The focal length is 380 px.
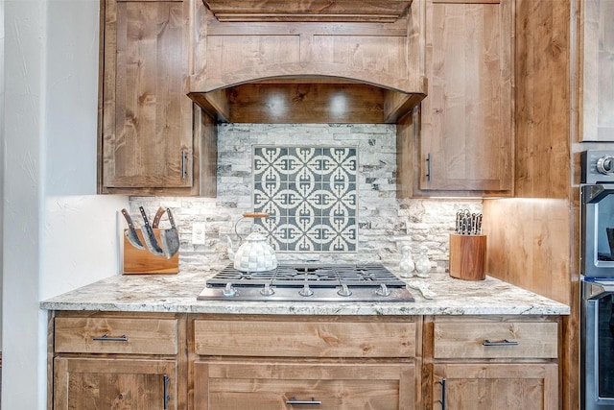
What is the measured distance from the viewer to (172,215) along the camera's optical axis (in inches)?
85.2

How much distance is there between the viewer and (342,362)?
4.94 ft

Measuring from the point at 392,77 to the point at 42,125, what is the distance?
4.81ft

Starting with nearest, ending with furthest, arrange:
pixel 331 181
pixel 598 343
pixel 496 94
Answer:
pixel 598 343 < pixel 496 94 < pixel 331 181

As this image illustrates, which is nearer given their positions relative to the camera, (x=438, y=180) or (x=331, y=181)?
(x=438, y=180)

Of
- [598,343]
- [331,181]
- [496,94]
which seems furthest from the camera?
[331,181]

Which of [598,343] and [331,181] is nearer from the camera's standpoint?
[598,343]

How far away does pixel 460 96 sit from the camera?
5.93 ft

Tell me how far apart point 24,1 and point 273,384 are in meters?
1.86

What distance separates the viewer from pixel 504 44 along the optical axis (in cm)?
180

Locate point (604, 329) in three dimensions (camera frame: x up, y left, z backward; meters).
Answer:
(-0.47, -1.12, -1.43)

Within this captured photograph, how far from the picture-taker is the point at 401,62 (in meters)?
1.69

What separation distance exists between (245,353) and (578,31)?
180 centimetres

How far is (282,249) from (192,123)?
34.4 inches

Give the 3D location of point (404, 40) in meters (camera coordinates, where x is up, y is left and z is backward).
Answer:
(0.73, -0.43, -1.69)

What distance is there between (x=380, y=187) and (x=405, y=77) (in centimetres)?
73

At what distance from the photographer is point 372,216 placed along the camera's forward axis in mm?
2242

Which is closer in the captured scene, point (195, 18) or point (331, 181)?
point (195, 18)

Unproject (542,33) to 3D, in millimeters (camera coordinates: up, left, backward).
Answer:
(737, -1011, -1628)

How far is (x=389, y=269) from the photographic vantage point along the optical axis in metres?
2.20

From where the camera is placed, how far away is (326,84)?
2.20 meters

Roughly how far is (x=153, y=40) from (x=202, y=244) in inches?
43.8

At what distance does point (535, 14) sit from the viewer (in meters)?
1.68
